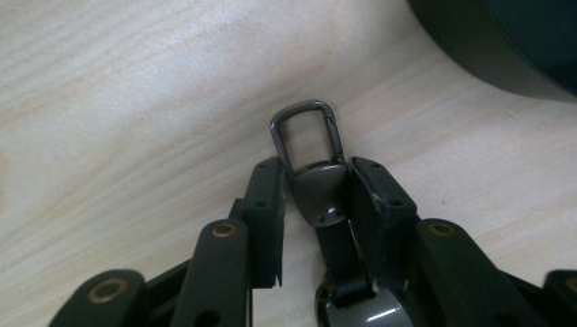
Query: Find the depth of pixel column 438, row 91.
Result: Roughly 3.9 inches
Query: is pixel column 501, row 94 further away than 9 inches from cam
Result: No
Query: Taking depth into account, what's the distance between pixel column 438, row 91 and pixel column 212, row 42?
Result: Roughly 3.0 inches
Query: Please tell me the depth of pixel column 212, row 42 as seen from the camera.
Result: Roughly 3.6 inches
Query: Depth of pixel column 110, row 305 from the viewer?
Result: Roughly 2.0 inches
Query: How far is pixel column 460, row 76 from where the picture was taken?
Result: Roughly 3.9 inches
